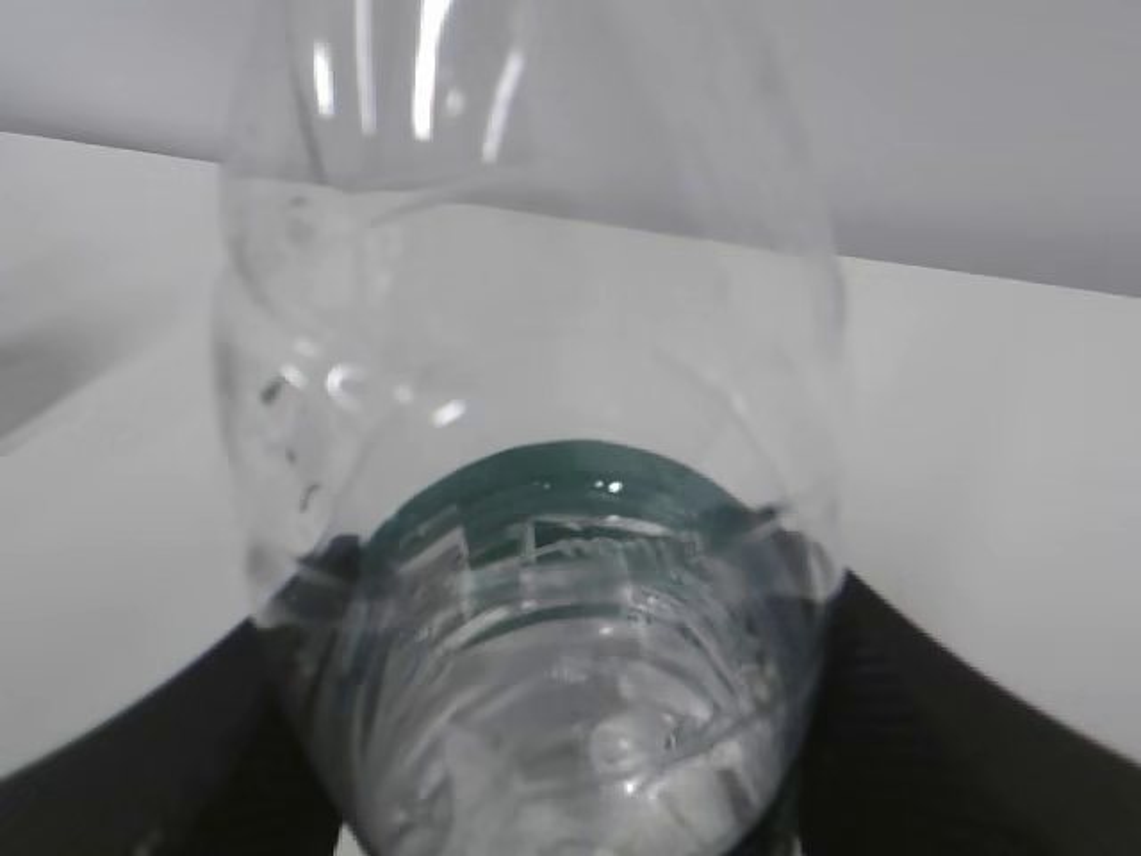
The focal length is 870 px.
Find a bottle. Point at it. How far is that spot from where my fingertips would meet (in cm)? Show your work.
Where the fingertips would meet: pixel (566, 579), depth ≈ 12.1 cm
Bottle: pixel (537, 357), depth ≈ 31.5 cm
Forward = object depth - fingertip depth = 31.5 - 12.1 = 19.4 cm
Right of the fingertips ≈ -1.2 cm
Down from the fingertips ≈ -3.9 cm
Straight-line distance = √(forward² + right² + down²) = √(19.4² + (-1.2)² + (-3.9)²) = 19.8 cm
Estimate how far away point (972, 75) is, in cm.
28.8
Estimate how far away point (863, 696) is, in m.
0.09
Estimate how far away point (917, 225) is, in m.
0.33
